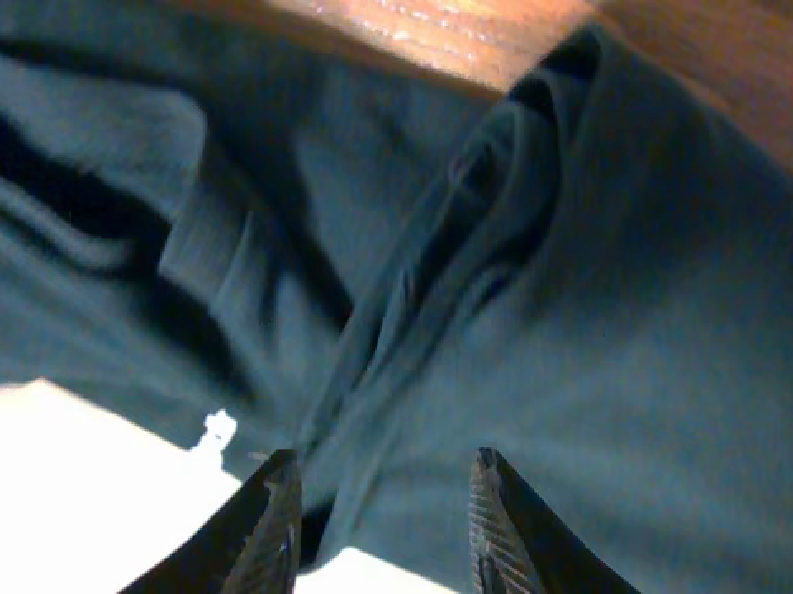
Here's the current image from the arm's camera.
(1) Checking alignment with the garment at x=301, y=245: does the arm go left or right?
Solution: I'd say left.
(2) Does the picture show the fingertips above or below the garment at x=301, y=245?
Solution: The fingertips appear below the garment at x=301, y=245 in the picture.
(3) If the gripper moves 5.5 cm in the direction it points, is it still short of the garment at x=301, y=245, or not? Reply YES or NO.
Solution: YES
